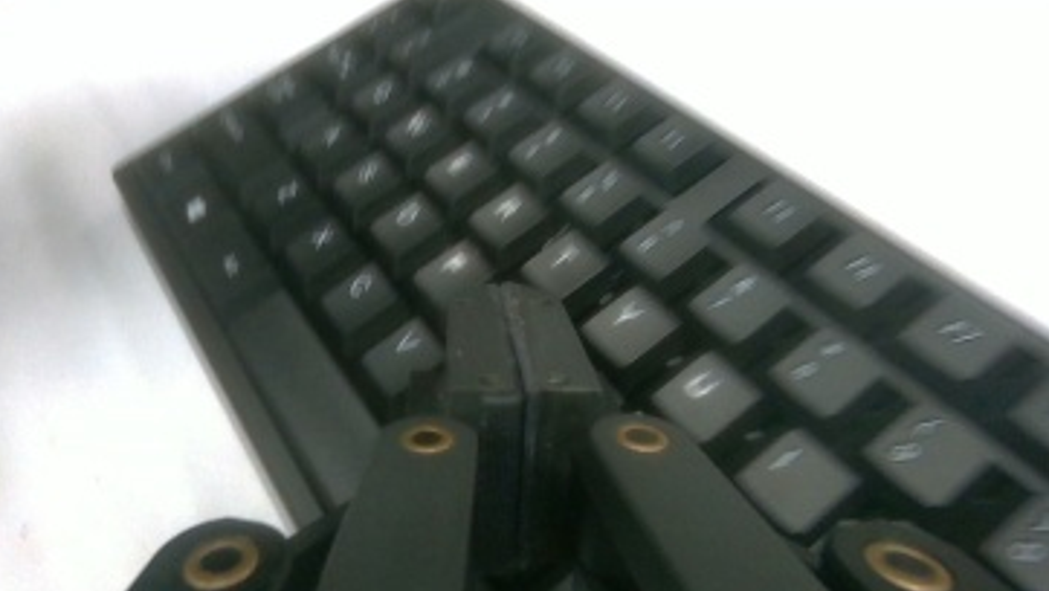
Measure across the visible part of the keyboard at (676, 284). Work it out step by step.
True span ≈ 19.9 cm
Endpoints: (131, 215), (1034, 330)
Span in pixels = √((1034 - 131)² + (330 - 215)²) = 910 px
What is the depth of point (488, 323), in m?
0.093
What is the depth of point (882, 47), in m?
0.182
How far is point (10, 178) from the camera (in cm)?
21.0
